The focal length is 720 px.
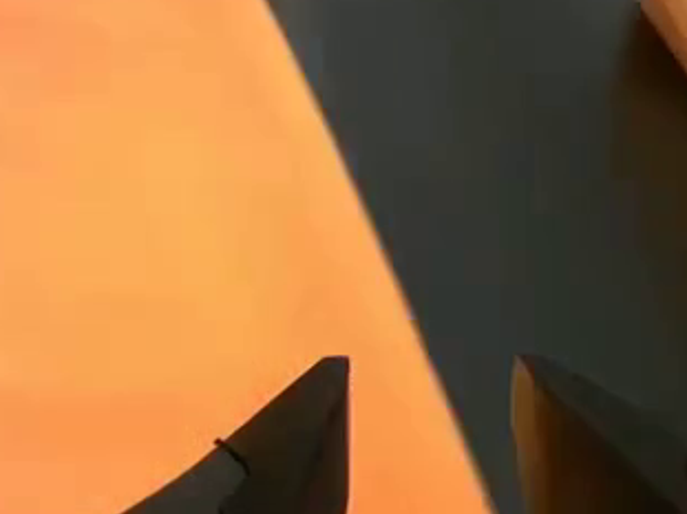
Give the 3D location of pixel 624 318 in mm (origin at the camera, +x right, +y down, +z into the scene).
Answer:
(82, 18, 205)

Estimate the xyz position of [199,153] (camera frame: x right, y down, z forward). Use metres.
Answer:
(-0.051, -0.037, 0.255)

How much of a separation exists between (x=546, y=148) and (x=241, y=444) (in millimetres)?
204

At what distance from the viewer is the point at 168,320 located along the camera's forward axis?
0.21m

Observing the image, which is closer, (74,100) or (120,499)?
(120,499)

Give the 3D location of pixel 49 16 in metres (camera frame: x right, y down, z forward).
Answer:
(-0.127, -0.104, 0.311)

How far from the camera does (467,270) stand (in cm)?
21.8

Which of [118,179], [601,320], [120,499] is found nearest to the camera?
[120,499]

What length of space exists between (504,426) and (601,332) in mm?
43

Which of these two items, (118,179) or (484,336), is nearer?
(484,336)

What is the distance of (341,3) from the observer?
31.5cm

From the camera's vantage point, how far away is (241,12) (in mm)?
311

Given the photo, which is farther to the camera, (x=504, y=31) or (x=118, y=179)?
(x=504, y=31)

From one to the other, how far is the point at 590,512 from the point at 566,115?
0.689 feet

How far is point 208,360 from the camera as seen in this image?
0.661ft

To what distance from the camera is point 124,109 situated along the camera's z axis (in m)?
0.27

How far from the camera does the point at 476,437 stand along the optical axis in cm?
18.4

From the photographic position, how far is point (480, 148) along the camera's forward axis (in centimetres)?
25.3

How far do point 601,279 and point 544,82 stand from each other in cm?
9.6

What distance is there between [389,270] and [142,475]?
9.1cm

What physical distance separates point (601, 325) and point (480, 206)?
0.06 metres

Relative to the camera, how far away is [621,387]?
191 mm

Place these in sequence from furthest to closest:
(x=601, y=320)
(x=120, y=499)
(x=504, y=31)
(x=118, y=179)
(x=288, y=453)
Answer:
(x=504, y=31) → (x=118, y=179) → (x=601, y=320) → (x=120, y=499) → (x=288, y=453)
